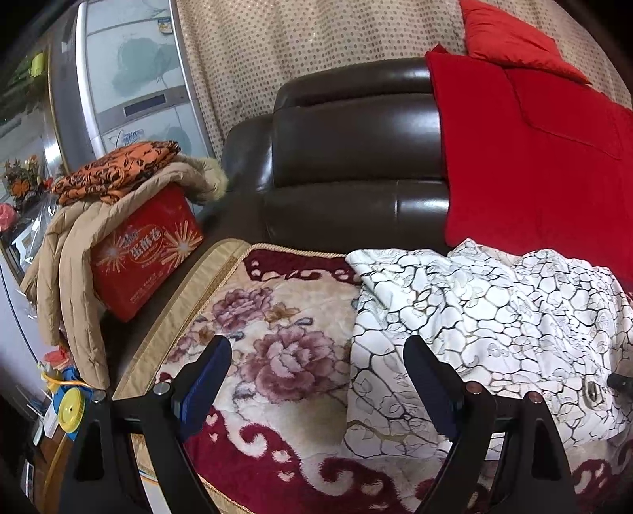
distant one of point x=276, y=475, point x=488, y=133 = point x=488, y=133
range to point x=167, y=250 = 45 cm
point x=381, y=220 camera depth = 48 cm
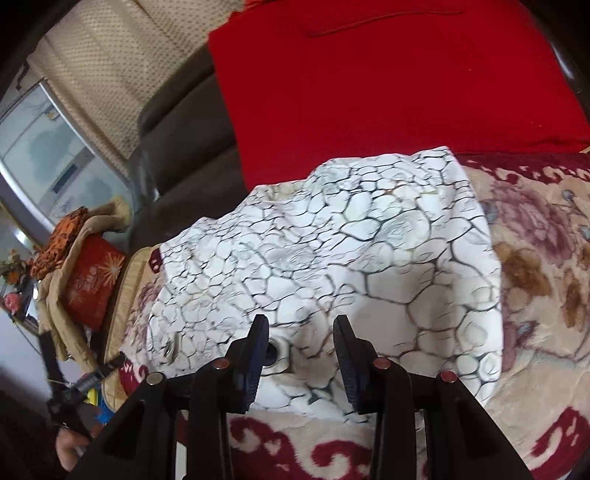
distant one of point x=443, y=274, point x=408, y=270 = point x=408, y=270
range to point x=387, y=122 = 33 cm
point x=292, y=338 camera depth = 18 cm
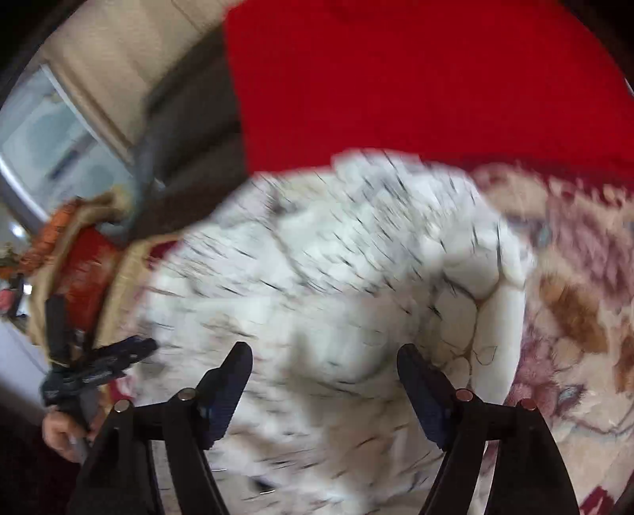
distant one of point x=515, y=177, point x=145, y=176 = point x=145, y=176
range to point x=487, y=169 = 22 cm
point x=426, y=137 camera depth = 26 cm
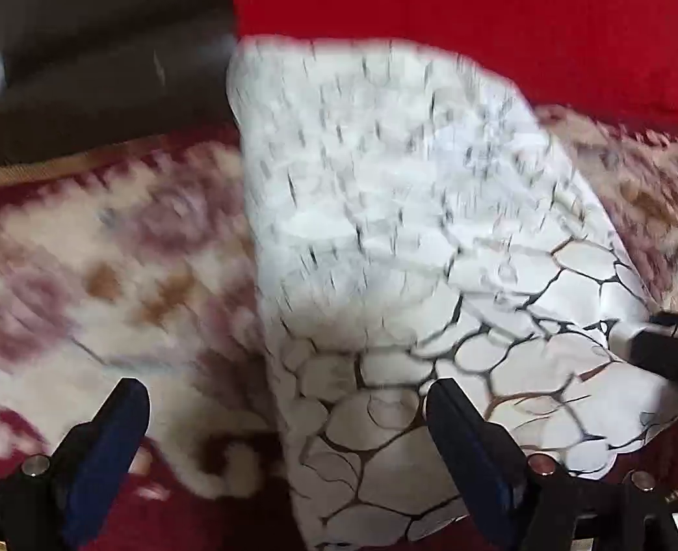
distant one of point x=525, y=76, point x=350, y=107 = point x=525, y=76
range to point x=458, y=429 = 9 cm
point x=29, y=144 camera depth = 44 cm
